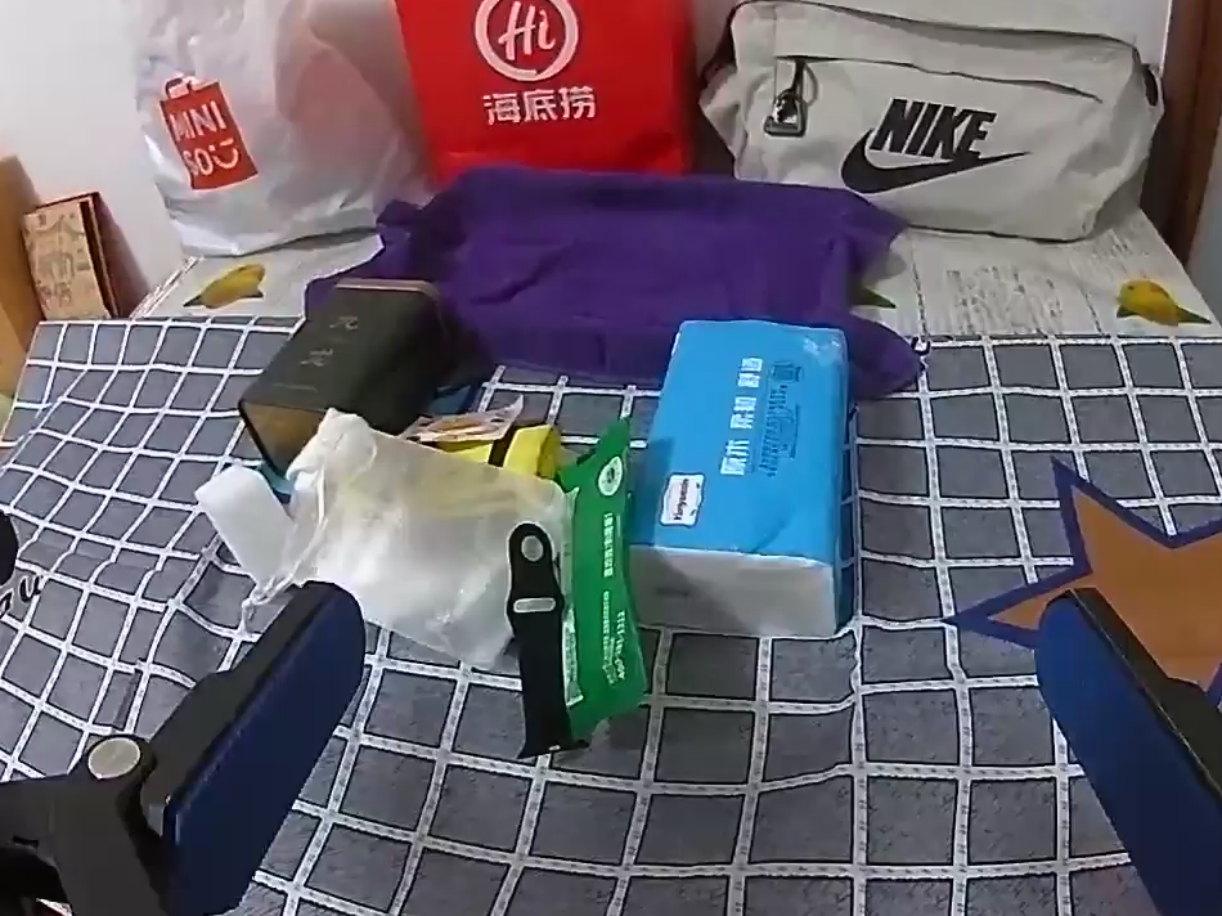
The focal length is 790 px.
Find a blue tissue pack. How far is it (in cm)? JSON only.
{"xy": [745, 459], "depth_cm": 33.4}
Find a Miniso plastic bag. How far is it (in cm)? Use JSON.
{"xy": [266, 134], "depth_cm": 54.8}
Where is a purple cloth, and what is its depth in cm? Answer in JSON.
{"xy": [580, 273], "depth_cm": 56.6}
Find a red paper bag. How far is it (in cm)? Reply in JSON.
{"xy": [544, 0], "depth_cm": 55.9}
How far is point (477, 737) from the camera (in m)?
0.295
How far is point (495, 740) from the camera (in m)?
0.294
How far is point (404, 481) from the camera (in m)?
0.319
